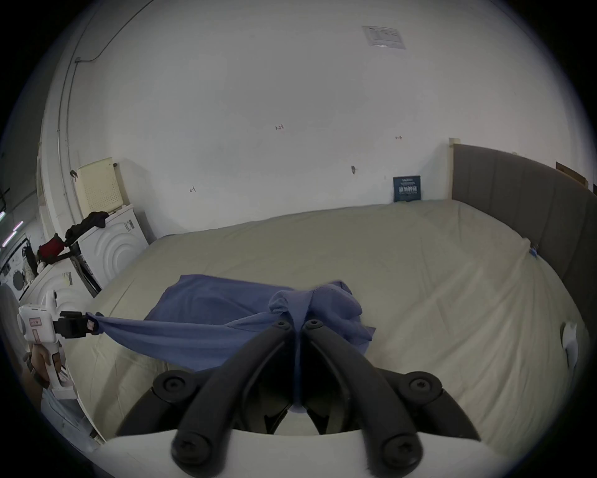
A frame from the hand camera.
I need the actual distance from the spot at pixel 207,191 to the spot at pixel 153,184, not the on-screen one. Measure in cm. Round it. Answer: About 52 centimetres.
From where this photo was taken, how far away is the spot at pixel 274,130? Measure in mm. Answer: About 784 millimetres.
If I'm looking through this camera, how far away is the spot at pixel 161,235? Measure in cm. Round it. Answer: About 119 centimetres.
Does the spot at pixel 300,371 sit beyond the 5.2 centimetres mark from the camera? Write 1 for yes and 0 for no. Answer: 1
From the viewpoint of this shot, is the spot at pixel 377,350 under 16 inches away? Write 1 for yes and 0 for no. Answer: 1
